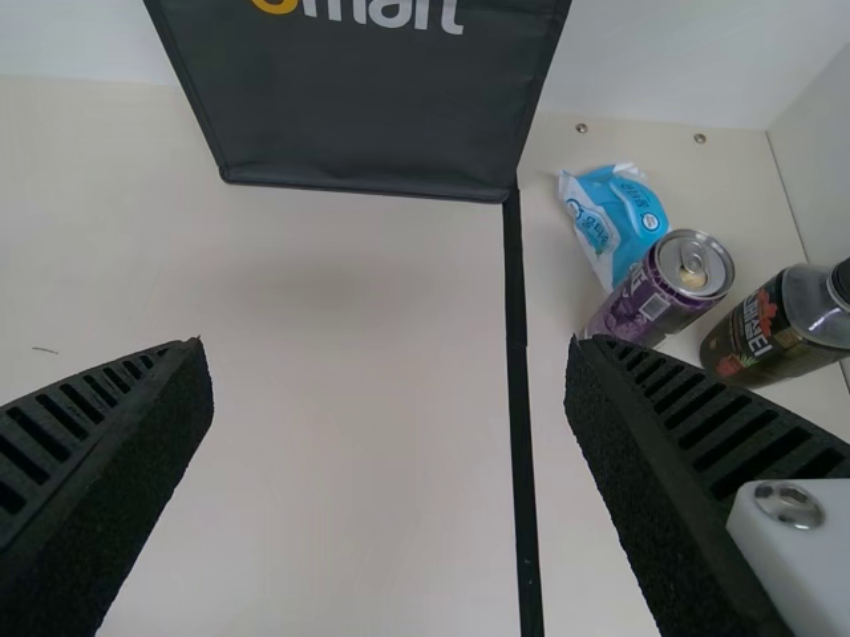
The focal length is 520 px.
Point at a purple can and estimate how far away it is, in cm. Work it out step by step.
Location: (683, 278)
Endpoints: (631, 271), (688, 324)
Span in pixels = √((688 - 631)² + (324 - 271)²) = 78 px
True span ≈ 5.2 cm
Distance from the camera = focal length × true span / span in pixels = 520 × 5.2 / 78 = 34.7 cm
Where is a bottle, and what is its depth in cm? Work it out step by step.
Location: (789, 328)
Endpoints: (767, 283), (794, 376)
Span in pixels = √((794 - 767)² + (376 - 283)²) = 97 px
True span ≈ 7.6 cm
Distance from the camera = focal length × true span / span in pixels = 520 × 7.6 / 97 = 40.7 cm
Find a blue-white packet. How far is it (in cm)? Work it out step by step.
Location: (618, 215)
Endpoints: (577, 235), (655, 195)
Span in pixels = √((655 - 577)² + (235 - 195)²) = 88 px
True span ≈ 7.9 cm
Distance from the camera = focal length × true span / span in pixels = 520 × 7.9 / 88 = 46.7 cm
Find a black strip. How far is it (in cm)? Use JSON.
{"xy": [514, 275], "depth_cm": 49.9}
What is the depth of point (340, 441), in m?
0.421
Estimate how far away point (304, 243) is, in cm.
49.6
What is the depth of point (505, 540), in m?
0.400
